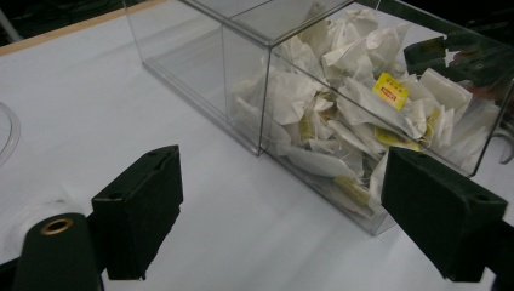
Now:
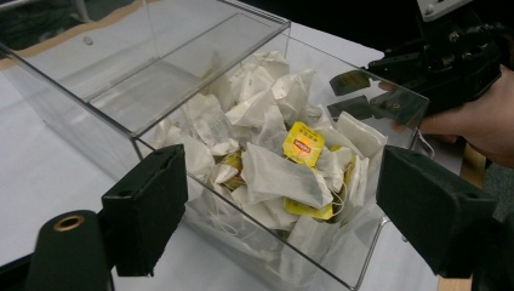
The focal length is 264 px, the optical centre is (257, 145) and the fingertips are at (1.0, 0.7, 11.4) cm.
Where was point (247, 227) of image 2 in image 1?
[344, 148]
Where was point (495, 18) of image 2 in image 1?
out of view
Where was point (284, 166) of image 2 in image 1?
[379, 101]
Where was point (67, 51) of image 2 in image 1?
[162, 11]
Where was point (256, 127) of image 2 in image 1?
[348, 72]
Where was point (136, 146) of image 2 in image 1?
[269, 56]
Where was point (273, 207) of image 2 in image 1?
[366, 136]
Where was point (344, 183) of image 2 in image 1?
[429, 128]
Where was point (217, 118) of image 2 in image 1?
[312, 61]
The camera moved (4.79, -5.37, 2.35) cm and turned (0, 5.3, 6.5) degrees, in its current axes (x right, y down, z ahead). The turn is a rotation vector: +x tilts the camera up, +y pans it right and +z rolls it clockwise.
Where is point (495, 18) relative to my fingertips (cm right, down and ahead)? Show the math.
Same point in image 1: out of view, so can't triangulate
Estimated depth ≈ 18.9 cm
Right of the camera ≈ 17.2 cm
Down from the camera ≈ -9.2 cm
From the fingertips = (right, down, depth) - fingertips = (17.2, -9.2, 18.9) - (1.0, 0.7, 11.4) = (16.2, -9.9, 7.5) cm
Between the fingers? no
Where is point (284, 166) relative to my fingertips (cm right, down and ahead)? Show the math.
Same point in image 1: (379, 101)
Lens distortion: small
Corrected for the turn = (379, 101) rotated by (0, -5.3, -6.5) degrees = (345, 91)
Shift in y = 91 - 166 = -75 px
Pixels from centre = 91 - 145 = -54 px
Depth = (focal length × move down - pixels from centre × move ahead) / shift = (264 × (-5.37) - (-54) × 2.35) / (-75) = (-1417.68 - (-126.9)) / (-75) = -1290.78 / (-75) = 17.2 cm
Right of the camera = (x - centre x) × depth / focal length = (284 - 257) × 17.2 / 264 = 1.8 cm
Down from the camera = (y - centre y) × depth / focal length = (166 - 145) × 17.2 / 264 = 1.4 cm
From the fingertips = (right, down, depth) - fingertips = (1.8, 1.4, 17.2) - (1.0, 0.7, 11.4) = (0.8, 0.7, 5.8) cm
Between the fingers? no
